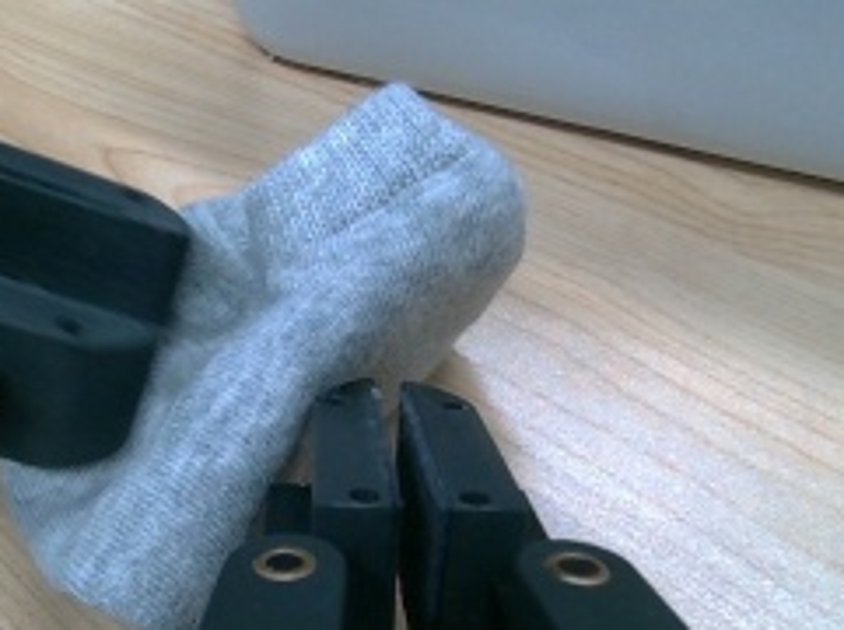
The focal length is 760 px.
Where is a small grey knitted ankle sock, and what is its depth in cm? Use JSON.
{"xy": [355, 257], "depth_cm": 8.7}
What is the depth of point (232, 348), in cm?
9.1
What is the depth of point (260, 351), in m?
0.088
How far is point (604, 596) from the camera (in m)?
0.065
